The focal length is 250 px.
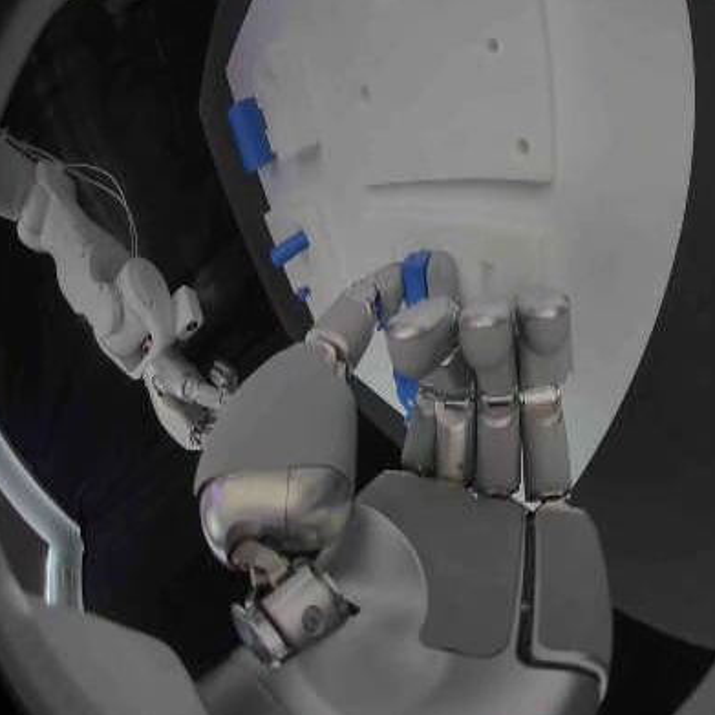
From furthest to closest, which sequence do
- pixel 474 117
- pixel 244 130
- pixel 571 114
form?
pixel 244 130
pixel 474 117
pixel 571 114

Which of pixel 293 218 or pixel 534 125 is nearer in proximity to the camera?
pixel 534 125

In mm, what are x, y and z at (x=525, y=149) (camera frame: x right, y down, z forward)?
(60, -61, 64)

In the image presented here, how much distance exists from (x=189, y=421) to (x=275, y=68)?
1.053 feet

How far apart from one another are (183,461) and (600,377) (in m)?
1.395

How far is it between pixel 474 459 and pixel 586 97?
12.0cm

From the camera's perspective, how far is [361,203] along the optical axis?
0.158 meters

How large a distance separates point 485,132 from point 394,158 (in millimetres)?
51

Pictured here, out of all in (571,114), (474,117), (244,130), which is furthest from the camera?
(244,130)

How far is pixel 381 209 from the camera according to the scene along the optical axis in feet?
0.476

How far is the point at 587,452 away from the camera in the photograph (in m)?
0.114

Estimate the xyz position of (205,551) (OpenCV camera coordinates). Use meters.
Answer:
(-0.558, 0.556, 0.726)

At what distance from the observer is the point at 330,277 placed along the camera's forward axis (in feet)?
0.754

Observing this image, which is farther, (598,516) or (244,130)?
(244,130)

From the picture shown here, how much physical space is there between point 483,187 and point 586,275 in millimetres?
56

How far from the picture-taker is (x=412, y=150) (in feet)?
0.331

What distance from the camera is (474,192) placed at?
9.6 centimetres

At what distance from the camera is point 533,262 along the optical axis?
8.2 cm

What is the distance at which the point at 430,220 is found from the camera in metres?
0.113

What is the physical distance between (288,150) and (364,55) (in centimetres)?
9.9

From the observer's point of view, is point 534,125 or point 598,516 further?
point 598,516

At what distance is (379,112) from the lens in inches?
4.04

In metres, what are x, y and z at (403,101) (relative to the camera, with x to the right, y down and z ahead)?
(0.018, -0.095, 0.090)
